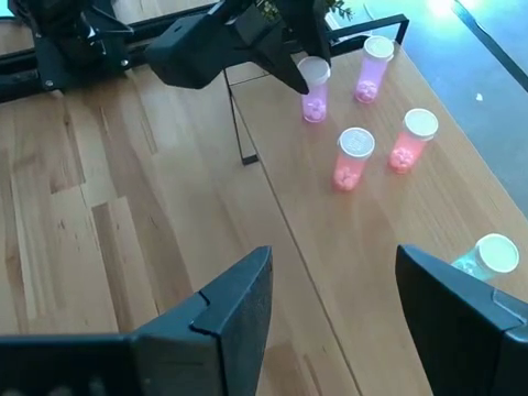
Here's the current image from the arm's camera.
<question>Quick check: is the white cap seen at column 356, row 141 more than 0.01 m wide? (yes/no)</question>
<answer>Yes</answer>
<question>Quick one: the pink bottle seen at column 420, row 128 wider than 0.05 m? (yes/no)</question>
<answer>No</answer>
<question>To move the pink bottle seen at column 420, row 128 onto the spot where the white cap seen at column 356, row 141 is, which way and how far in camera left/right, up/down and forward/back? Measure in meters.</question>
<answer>0.051 m left, 0.012 m down, 0.009 m back</answer>
